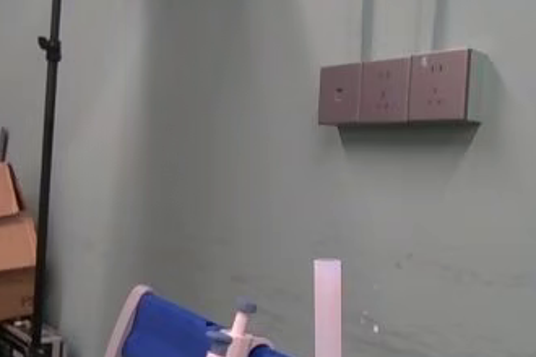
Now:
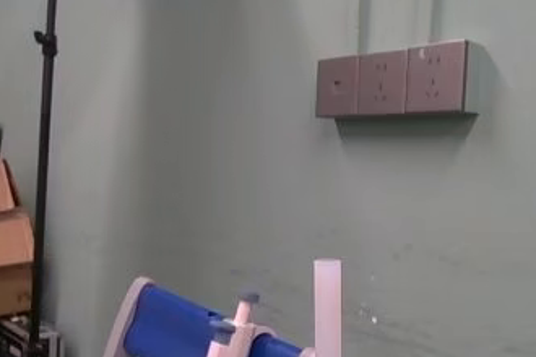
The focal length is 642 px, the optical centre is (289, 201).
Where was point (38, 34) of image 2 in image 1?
[42, 40]
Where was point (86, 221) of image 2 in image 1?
[90, 226]
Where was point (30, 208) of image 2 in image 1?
[33, 212]
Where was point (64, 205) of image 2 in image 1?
[68, 209]
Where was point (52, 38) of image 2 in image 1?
[56, 43]
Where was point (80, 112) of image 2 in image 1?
[84, 117]
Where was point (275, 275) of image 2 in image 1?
[277, 282]
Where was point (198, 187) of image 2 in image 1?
[201, 193]
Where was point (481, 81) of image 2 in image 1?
[484, 90]
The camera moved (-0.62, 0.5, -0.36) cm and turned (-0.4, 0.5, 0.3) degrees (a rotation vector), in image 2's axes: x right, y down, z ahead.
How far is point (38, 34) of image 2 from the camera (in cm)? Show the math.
Same point in image 1: (42, 40)
Lens distortion: small
Corrected for the turn = (42, 40) rotated by (0.4, -0.5, -0.3) degrees = (34, 36)
Shift in x = 34 - 38 = -4 px, too small to triangulate
Depth ≈ 112.4 cm
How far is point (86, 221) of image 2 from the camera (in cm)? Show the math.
Same point in image 1: (90, 226)
Lens distortion: small
Corrected for the turn = (90, 226) rotated by (0.4, -0.5, -0.3) degrees = (84, 223)
Shift in x = 84 - 86 = -2 px, too small to triangulate
Depth ≈ 164.8 cm
